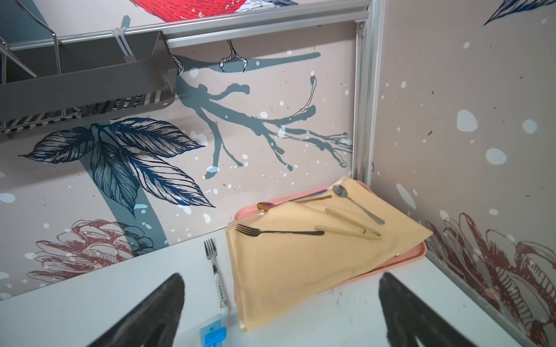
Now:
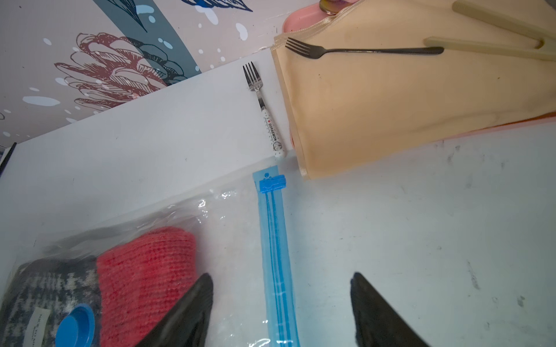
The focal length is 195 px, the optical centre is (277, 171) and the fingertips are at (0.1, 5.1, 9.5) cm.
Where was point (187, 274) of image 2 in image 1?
out of view
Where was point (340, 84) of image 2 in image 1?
[269, 253]
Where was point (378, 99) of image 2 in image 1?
[292, 263]
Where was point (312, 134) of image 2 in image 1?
[250, 291]
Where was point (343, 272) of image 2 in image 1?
out of view
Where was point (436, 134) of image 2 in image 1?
[323, 285]
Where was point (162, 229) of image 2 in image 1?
out of view
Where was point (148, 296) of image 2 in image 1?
out of view
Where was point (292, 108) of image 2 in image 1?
[236, 272]
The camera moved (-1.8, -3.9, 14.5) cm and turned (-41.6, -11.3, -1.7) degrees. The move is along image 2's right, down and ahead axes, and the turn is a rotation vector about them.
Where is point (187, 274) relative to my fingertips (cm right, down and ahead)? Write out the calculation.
Same point in image 1: out of view, so can't triangulate
Depth by eye: about 22.1 cm
Right of the camera: about -10.2 cm
Down from the camera: about 10.9 cm
Offset = (right, down, depth) - fingertips = (-10.2, 10.9, 22.1) - (0.1, 5.1, 9.5) = (-10.3, 5.8, 12.6) cm
Would the fingertips close on that exact spot? no
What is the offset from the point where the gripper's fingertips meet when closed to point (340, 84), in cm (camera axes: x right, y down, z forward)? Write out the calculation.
Same point in image 1: (269, 253)
Lens distortion: small
Corrected for the turn = (269, 253) rotated by (41.6, 11.3, 1.7) degrees = (309, 105)
Disparity in x = 309 - 340 = -31 px
Pixels from centre = 309 - 277 = 32 px
Depth = (focal length * move right - pixels from centre * move ahead) / disparity = (195 * (-1.8) - 32 * 14.5) / (-31) = (-351 - 464) / (-31) = -815 / (-31) = 26.3 cm
Right of the camera: about 8.5 cm
Down from the camera: about -11.0 cm
Offset = (right, down, depth) - fingertips = (8.5, -11.0, 26.3) - (0.1, 5.1, 9.5) = (8.4, -16.1, 16.8) cm
Would the fingertips close on that exact spot? no
